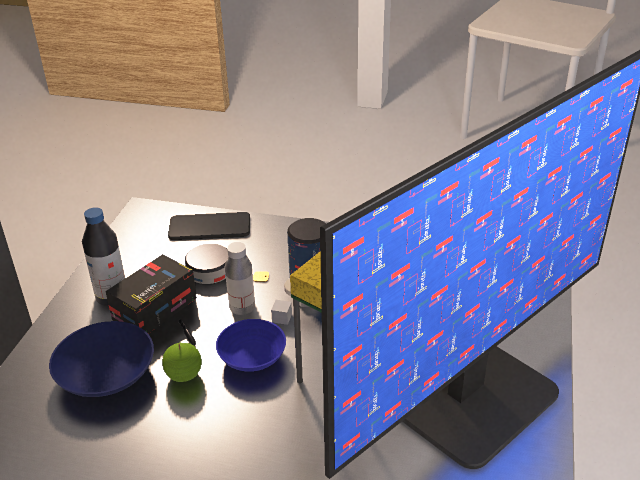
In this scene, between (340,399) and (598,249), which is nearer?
(340,399)

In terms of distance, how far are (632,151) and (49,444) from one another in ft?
8.472

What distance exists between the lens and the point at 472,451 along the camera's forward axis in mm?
1108

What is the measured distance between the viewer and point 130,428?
1164 mm

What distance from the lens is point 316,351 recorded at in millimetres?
1285

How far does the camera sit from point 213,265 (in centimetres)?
141.4

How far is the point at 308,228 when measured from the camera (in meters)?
1.371

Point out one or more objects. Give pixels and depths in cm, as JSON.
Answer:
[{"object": "monitor", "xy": [467, 276], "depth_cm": 99.4}, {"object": "box", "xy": [152, 293], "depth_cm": 130.8}]

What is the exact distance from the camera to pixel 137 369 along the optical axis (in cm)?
124.8

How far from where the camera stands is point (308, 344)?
4.260ft

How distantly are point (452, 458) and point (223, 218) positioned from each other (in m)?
0.695

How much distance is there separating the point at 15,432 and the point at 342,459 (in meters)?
0.507

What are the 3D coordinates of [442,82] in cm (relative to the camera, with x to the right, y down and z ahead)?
(55.2, -71.0, 359.2)

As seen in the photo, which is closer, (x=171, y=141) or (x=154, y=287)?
(x=154, y=287)

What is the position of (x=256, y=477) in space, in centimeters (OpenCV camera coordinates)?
(-8.7, 32.5, 109.1)

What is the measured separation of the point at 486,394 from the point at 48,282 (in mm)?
1702

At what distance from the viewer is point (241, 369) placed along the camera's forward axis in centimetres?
122.1

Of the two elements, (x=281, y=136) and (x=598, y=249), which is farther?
(x=281, y=136)
